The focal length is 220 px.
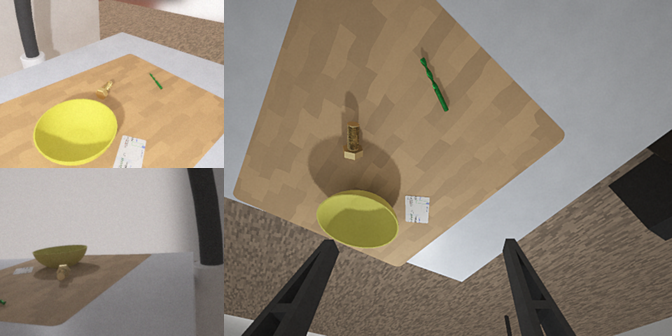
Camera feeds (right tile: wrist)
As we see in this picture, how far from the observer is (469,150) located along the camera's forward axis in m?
0.412

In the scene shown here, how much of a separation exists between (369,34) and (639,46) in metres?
0.385

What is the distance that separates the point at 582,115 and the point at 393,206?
1.384 ft

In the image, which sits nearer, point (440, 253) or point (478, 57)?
point (478, 57)

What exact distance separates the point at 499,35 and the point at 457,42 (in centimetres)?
5.9

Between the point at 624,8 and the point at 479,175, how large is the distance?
325 millimetres

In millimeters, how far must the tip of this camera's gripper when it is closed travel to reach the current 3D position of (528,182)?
403

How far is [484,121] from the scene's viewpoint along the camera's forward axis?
37.7 cm

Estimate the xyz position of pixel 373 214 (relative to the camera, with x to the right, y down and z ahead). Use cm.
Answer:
(-17.5, 11.0, 51.2)

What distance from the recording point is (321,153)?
16.53 inches

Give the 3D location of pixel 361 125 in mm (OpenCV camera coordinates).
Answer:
(-154, -75, 385)

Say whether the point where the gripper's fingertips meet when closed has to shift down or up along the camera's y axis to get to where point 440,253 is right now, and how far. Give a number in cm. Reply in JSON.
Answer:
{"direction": "down", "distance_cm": 20.6}

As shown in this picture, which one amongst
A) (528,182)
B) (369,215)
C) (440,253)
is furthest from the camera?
(440,253)

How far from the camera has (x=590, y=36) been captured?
303 millimetres

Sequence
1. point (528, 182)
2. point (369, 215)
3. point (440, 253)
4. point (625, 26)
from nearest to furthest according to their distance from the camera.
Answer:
point (625, 26), point (528, 182), point (369, 215), point (440, 253)

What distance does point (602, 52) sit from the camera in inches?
12.38

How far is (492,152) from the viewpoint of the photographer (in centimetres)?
41.3

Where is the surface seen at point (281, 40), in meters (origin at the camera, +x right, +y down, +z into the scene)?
(-0.239, -0.183, 0.311)

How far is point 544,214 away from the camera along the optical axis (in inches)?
20.10

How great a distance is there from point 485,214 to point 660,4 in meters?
0.440

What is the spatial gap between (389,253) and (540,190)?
433 mm

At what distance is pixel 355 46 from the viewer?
0.313 meters

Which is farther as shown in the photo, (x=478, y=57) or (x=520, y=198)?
(x=520, y=198)

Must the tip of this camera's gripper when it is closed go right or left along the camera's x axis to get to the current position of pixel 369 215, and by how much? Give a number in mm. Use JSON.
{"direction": "left", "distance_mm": 175}

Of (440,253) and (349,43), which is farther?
(440,253)

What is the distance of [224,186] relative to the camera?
0.471m

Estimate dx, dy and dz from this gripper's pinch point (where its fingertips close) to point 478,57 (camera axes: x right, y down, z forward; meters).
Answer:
(0.057, -0.198, 0.223)
